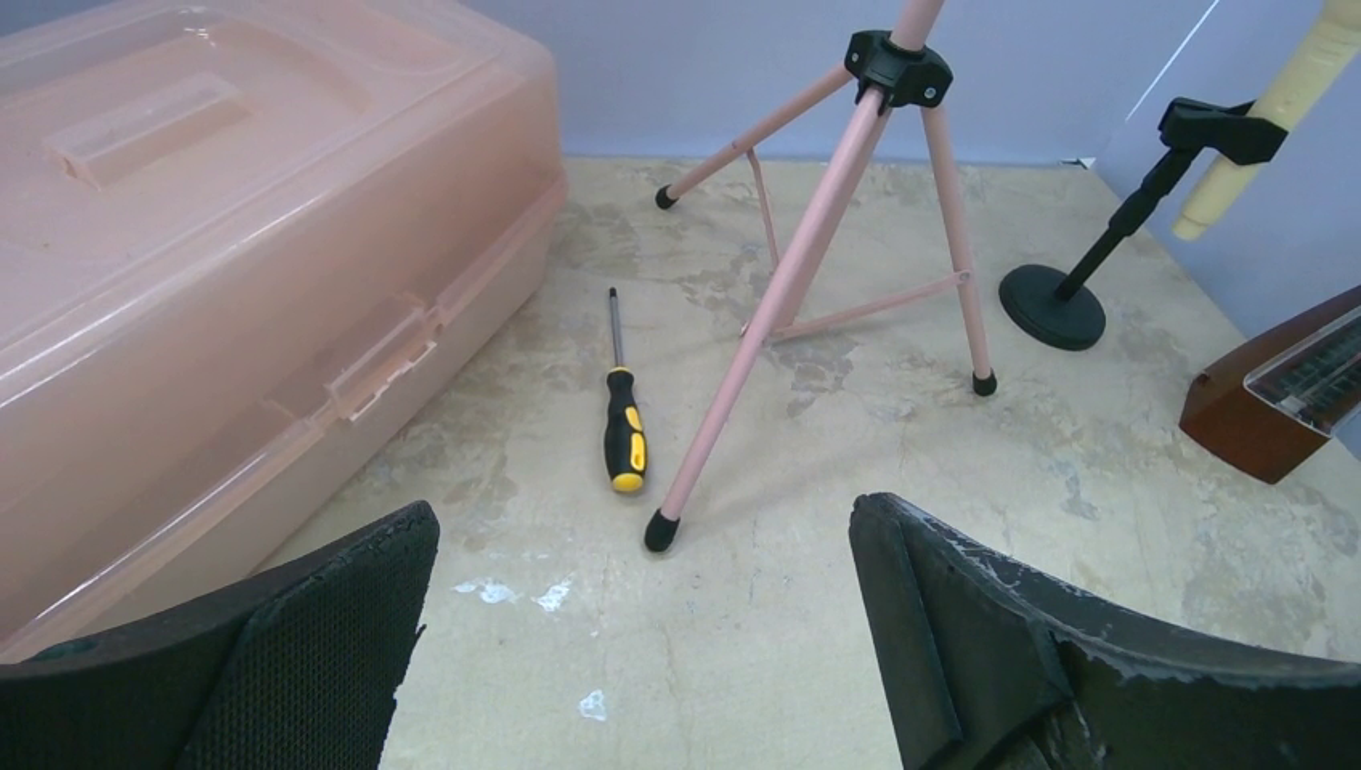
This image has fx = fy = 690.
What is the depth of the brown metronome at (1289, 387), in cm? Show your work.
Physical size ≈ 10.8 cm
Edges: (1257, 337), (1325, 442)
Apparent size = √((1325 - 1257)² + (442 - 337)²) = 125 px
Distance = focal length × physical size / apparent size = 690 × 10.8 / 125 = 59.6 cm
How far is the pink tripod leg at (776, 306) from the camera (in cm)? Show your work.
Physical size ≈ 30.7 cm
Edges: (655, 550), (882, 95)
Apparent size = √((882 - 655)² + (550 - 95)²) = 508 px
Distance = focal length × physical size / apparent size = 690 × 30.7 / 508 = 41.7 cm
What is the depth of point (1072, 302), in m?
0.700
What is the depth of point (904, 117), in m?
0.815
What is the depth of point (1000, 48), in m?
0.778
